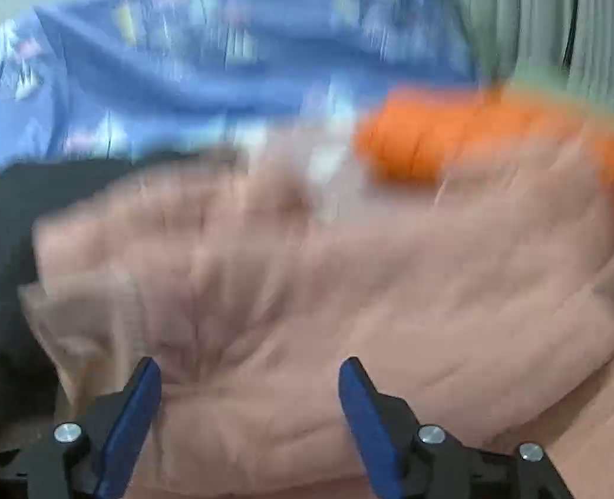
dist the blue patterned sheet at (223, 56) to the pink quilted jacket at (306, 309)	842 mm
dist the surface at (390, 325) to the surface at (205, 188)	129 mm
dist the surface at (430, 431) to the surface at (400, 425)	8 mm
